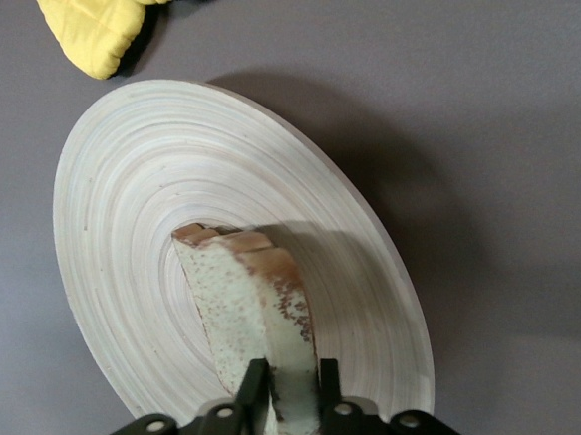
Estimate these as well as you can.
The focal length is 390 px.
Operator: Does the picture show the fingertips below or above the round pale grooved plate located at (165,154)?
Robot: In the picture, the fingertips are below the round pale grooved plate located at (165,154).
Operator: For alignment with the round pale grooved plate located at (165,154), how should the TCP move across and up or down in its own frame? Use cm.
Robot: It's 7.9 centimeters left and 10.3 centimeters up in the gripper's frame.
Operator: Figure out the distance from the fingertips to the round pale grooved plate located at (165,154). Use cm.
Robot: I'd put it at 15.3 centimeters.
